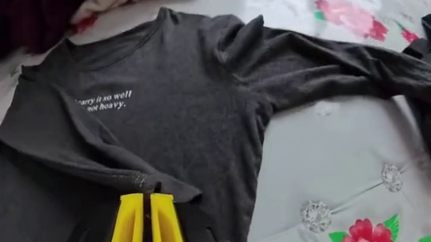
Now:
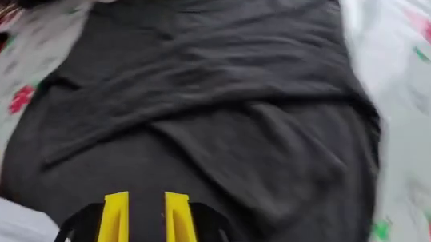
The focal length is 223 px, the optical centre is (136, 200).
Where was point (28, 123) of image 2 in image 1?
out of view
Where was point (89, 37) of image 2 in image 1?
[18, 103]
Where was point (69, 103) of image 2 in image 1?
[4, 166]
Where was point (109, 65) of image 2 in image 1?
[29, 131]
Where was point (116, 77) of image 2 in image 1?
[32, 143]
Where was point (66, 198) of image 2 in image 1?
out of view
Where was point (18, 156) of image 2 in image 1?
out of view
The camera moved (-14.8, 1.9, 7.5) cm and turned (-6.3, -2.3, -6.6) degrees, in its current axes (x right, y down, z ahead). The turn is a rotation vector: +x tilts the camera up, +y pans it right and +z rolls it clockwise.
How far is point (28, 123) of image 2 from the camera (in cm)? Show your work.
In image 1: out of view, so can't triangulate
Estimated depth: about 43.0 cm
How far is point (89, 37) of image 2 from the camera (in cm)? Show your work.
In image 1: (18, 103)
Lens distortion: too large to triangulate
Estimated depth: about 41.7 cm
